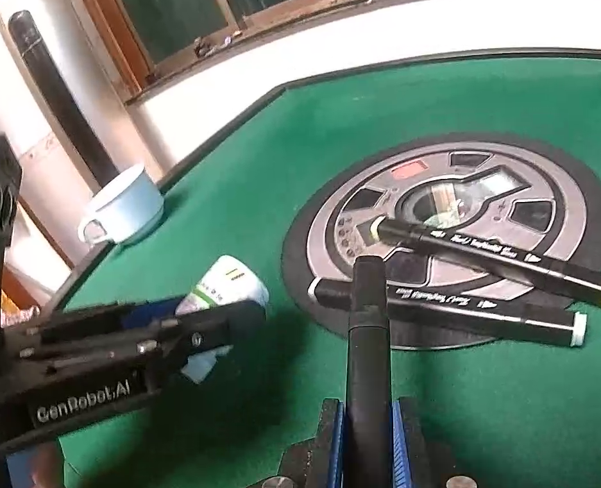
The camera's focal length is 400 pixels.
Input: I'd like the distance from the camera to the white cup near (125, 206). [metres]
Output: 0.401 m
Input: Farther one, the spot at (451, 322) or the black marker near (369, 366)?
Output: the spot at (451, 322)
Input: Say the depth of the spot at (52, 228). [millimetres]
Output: 1610 mm
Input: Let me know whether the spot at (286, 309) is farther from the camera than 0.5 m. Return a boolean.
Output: false
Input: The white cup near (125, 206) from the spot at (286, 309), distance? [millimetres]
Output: 262 mm
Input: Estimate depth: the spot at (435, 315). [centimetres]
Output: 17.6 cm
